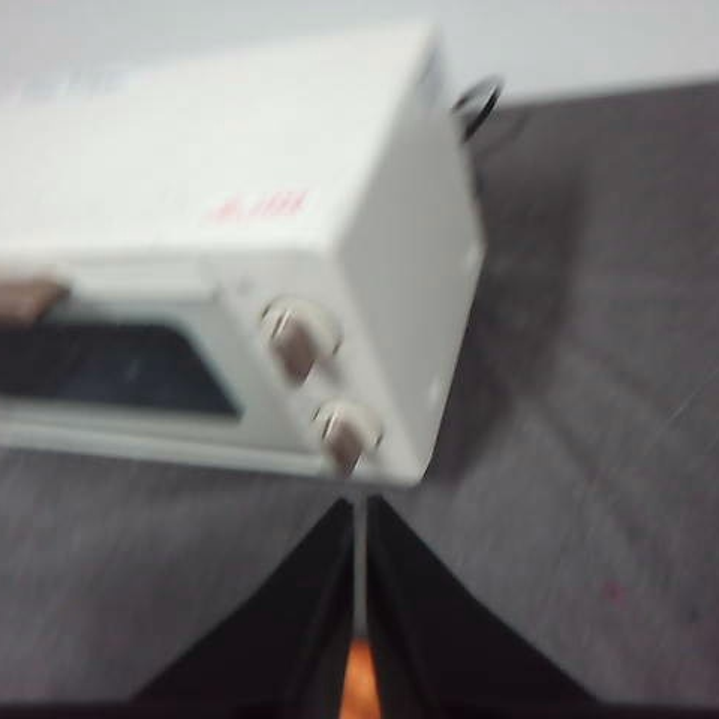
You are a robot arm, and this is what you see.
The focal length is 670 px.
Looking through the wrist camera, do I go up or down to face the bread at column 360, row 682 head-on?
down
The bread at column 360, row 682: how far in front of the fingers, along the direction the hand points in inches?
5.3 in
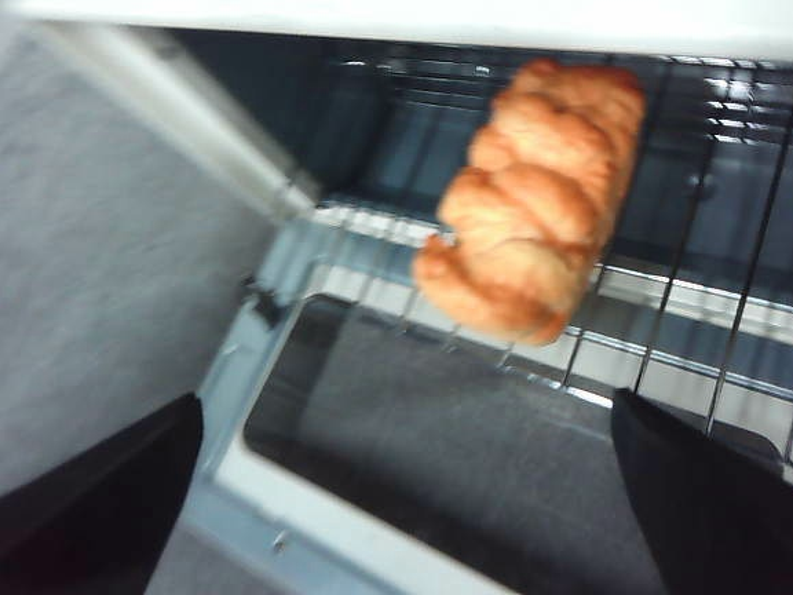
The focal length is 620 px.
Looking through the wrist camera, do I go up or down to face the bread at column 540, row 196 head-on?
up
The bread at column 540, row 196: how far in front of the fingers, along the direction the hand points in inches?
3.5 in
